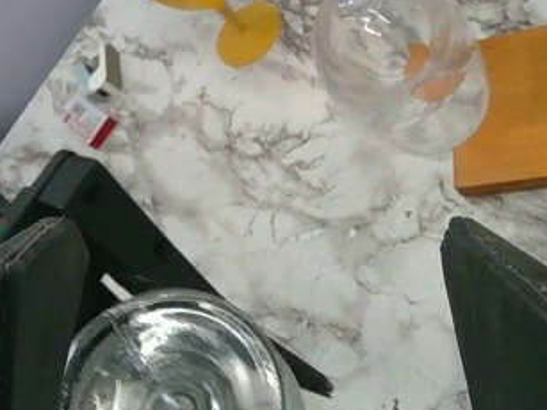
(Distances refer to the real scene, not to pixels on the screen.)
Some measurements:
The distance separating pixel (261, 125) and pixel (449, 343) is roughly 0.264 m.
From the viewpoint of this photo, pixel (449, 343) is 0.478 m away.
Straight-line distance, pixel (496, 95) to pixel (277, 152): 0.199 m.
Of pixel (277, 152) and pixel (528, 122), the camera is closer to pixel (528, 122).
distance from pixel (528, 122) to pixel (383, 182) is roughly 0.120 m
